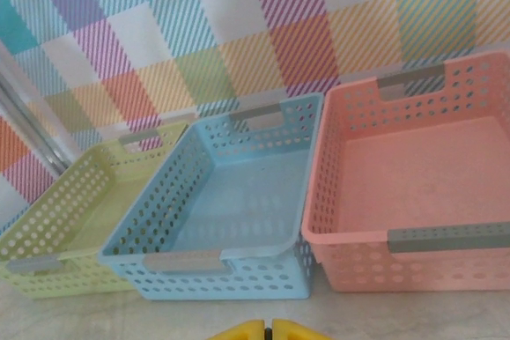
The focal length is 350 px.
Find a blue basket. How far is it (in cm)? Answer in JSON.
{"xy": [210, 230], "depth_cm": 45.2}
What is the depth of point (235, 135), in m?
0.54
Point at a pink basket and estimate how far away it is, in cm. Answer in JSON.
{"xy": [428, 198], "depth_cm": 36.8}
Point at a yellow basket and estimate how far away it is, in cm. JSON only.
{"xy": [50, 232], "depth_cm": 51.8}
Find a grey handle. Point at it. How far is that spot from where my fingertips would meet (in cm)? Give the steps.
Where the fingertips would meet: pixel (268, 339), depth ≈ 9.3 cm
Grey handle: pixel (489, 234), depth ≈ 21.7 cm
Ahead = object depth − fingertip depth = 21.7 − 9.3 = 12.4 cm
Right of the fingertips ≈ 14.2 cm
Down from the fingertips ≈ -1.9 cm
Straight-line distance = √(ahead² + right² + down²) = √(12.4² + 14.2² + (-1.9)²) = 18.9 cm
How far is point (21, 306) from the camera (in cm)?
46.7
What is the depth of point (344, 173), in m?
0.45
